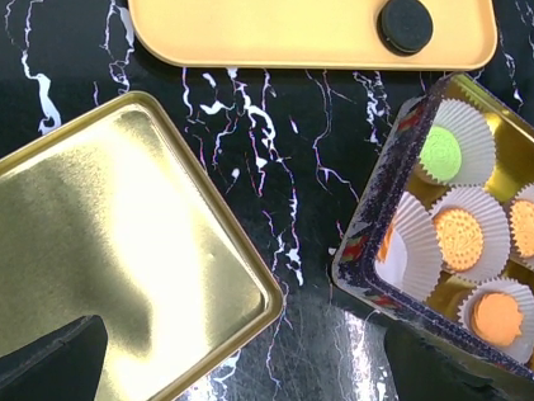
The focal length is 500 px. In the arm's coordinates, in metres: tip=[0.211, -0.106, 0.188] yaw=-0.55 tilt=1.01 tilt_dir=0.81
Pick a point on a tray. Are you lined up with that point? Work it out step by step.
Tray: at (103, 220)
Going straight down, the gripper lands at: (159, 327)
Offset right in the picture ≈ -0.038 m
Offset up in the picture ≈ 0.067 m
Picture right, in the arm's axes = (cos(yaw), sin(yaw)) = (cos(-0.55), sin(-0.55)) = (0.853, -0.523)
Picture up, in the arm's axes = (-sin(yaw), cos(yaw)) = (0.523, 0.853)
Move = offset right × picture right + offset up × picture up = -0.038 × (0.853, -0.523) + 0.067 × (0.523, 0.853) = (0.003, 0.077) m
New position = tip + move = (0.211, -0.106) + (0.003, 0.077) = (0.214, -0.029) m
Distance to move = √(0.003² + 0.077²) = 0.077 m
Lined up (within 0.02 m)? 0.077 ≥ 0.02, so no
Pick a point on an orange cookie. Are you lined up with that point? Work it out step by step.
Orange cookie: at (461, 239)
Going straight down, the gripper lands at: (159, 327)
Offset right in the picture ≈ 0.226 m
Offset up in the picture ≈ 0.071 m
Picture right, in the arm's axes = (cos(yaw), sin(yaw)) = (cos(-0.55), sin(-0.55)) = (0.853, -0.523)
Picture up, in the arm's axes = (-sin(yaw), cos(yaw)) = (0.523, 0.853)
Move = offset right × picture right + offset up × picture up = 0.226 × (0.853, -0.523) + 0.071 × (0.523, 0.853) = (0.230, -0.058) m
New position = tip + move = (0.211, -0.106) + (0.230, -0.058) = (0.441, -0.164) m
Distance to move = √(0.230² + (-0.058)²) = 0.237 m
Lined up (within 0.02 m)? 0.237 ≥ 0.02, so no
